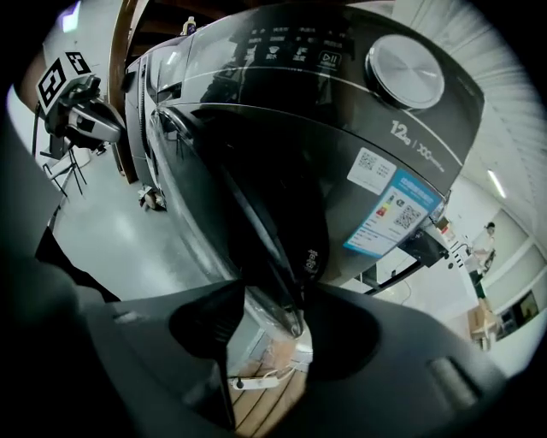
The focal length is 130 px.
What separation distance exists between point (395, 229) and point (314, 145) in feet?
0.43

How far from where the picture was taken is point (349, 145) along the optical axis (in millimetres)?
98

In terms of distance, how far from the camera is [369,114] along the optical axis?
0.07m

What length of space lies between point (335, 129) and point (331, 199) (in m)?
0.07

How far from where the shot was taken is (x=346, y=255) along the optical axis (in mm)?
170

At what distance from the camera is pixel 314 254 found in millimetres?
199

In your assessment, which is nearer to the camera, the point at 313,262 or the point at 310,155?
the point at 310,155

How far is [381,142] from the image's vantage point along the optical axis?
8.3 centimetres

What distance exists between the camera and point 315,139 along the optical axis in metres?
0.11

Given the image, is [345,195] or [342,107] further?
[345,195]

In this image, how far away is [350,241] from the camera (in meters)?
0.15

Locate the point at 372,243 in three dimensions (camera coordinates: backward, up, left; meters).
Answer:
(-0.142, -0.030, -0.125)

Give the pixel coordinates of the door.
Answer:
[257, 189]

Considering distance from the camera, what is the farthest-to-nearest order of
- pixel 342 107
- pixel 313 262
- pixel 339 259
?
1. pixel 313 262
2. pixel 339 259
3. pixel 342 107

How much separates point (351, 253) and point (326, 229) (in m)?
0.05

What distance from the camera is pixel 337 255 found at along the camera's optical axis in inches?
6.99

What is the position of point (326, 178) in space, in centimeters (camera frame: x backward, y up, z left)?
(-12.4, 4.3, -5.4)
